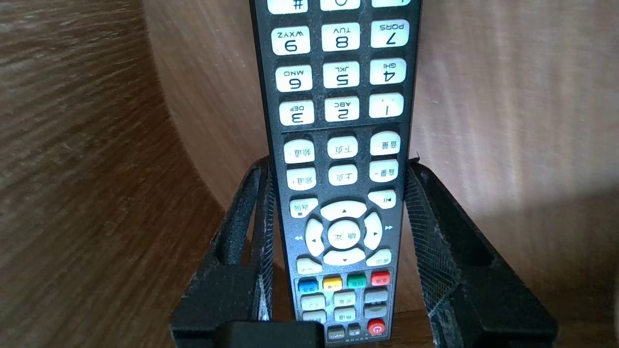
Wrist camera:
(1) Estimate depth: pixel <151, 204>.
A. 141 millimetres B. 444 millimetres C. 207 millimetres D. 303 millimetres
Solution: A. 141 millimetres
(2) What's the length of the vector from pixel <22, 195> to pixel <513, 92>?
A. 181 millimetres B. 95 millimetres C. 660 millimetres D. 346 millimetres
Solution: A. 181 millimetres
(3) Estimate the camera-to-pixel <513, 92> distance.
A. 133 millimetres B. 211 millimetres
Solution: A. 133 millimetres
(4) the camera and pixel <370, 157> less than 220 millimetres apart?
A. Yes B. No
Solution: A. Yes
